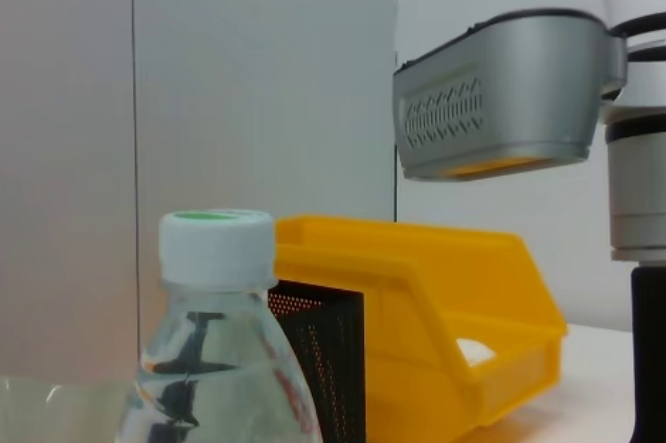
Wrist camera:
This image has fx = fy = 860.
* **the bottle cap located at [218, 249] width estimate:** 3.0 centimetres.
